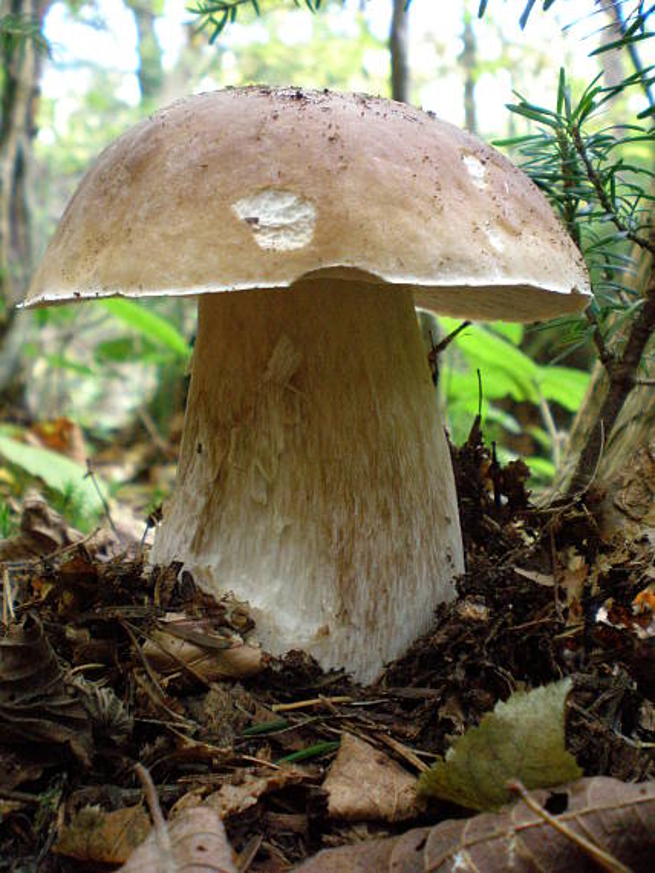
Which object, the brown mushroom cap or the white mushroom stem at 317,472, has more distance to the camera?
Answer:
white mushroom stem
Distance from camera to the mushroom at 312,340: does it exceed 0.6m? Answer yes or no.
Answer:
no
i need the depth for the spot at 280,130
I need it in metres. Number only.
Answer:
0.238
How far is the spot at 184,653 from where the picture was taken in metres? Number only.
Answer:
0.254
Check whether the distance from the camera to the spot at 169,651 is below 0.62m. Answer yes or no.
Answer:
yes
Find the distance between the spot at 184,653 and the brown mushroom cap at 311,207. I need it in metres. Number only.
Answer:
0.111
